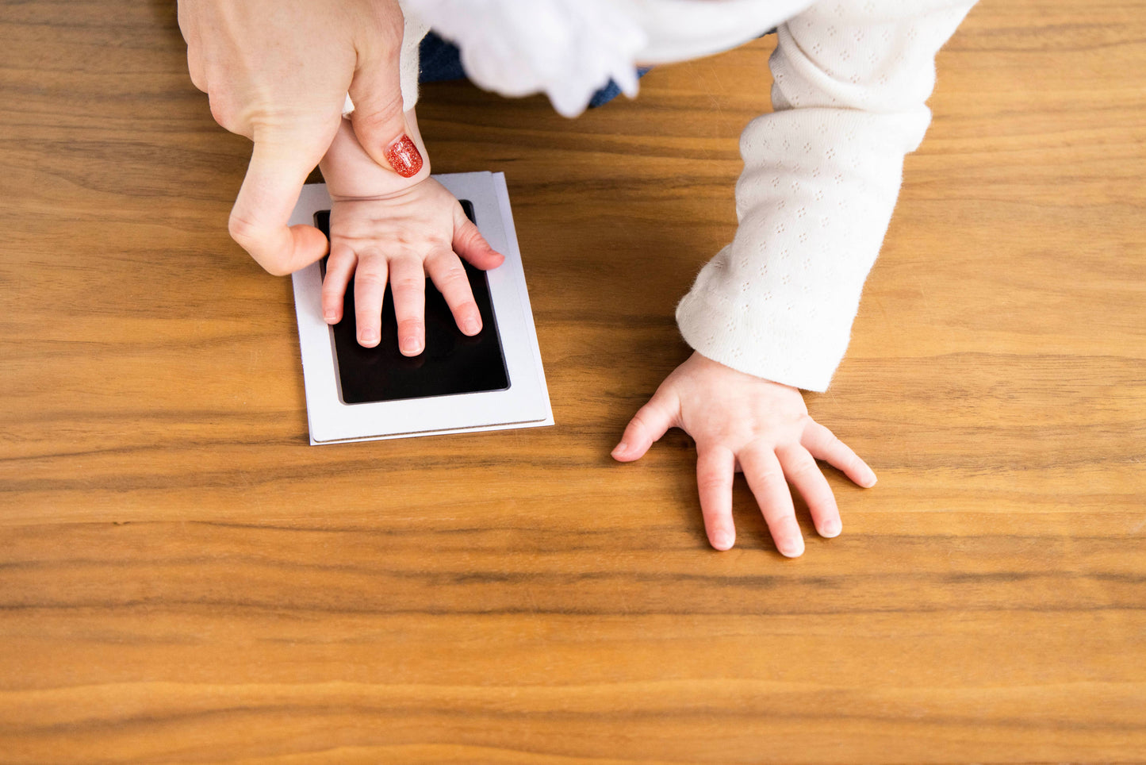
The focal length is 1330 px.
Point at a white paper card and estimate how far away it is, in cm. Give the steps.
Position in the image: (435, 407)
Endpoints: (308, 419), (524, 278)
Apparent span = sqrt((524 - 308)**2 + (419 - 278)**2) = 258 px
True span ~ 11.0 cm
Depth = focal length * true span / apparent span = 1330 * 11.0 / 258 = 56.7 cm
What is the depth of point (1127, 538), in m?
0.564
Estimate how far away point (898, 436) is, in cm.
58.4
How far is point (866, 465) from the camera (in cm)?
56.9
